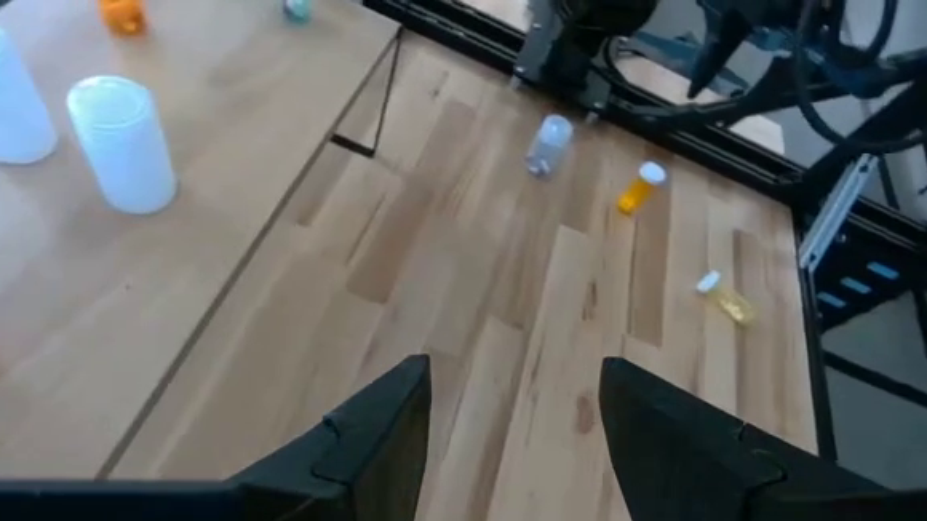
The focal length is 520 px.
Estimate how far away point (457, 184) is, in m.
0.541
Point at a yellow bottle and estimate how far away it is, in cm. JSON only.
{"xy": [651, 178], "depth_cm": 55.6}
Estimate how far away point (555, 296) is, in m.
0.508
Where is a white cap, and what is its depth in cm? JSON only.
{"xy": [710, 280], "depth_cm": 56.8}
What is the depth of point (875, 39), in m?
0.346
